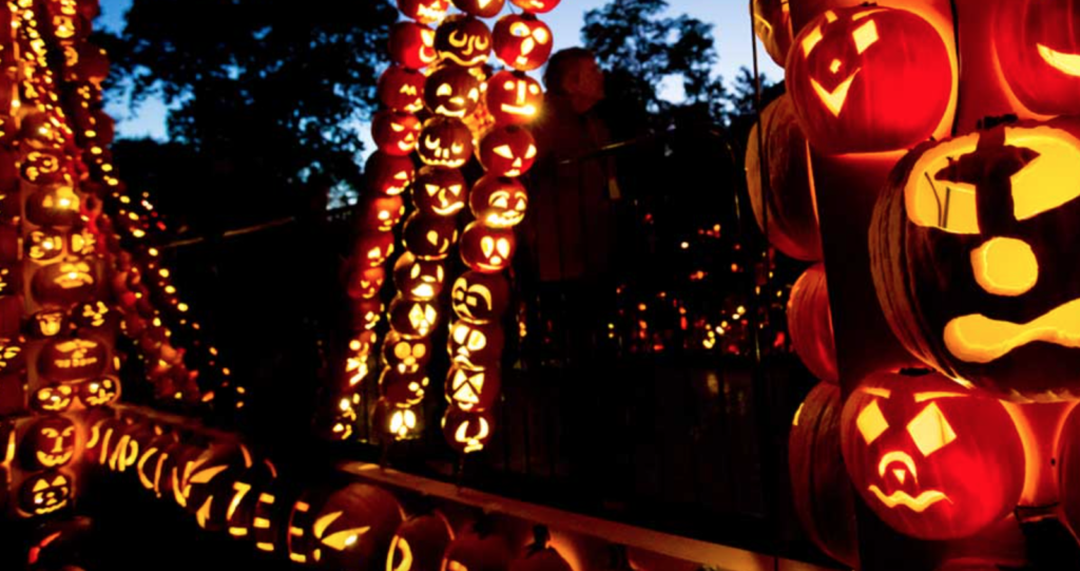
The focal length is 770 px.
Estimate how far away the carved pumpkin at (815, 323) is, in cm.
236.1
